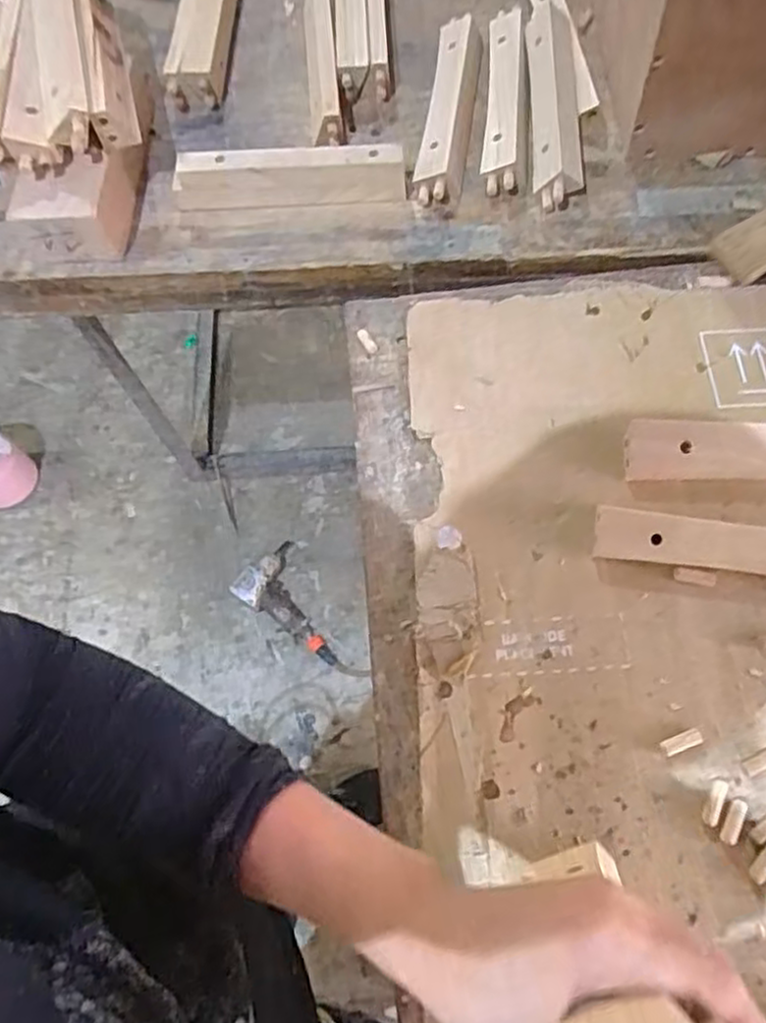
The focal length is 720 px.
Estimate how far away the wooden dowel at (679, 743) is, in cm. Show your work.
Opposite edges: (661, 751), (702, 734)
Physical size: about 3.2 cm
Apparent size = sqrt((702 - 661)^2 + (751 - 734)^2) = 44 px
Distance = focal length * physical size / apparent size = 720 * 3.2 / 44 = 52.4 cm
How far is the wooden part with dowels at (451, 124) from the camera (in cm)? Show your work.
Opposite edges: (466, 13), (434, 205)
Physical size: about 21.1 cm
Apparent size = sqrt((466 - 434)^2 + (205 - 13)^2) = 195 px
Distance = focal length * physical size / apparent size = 720 * 21.1 / 195 = 77.9 cm
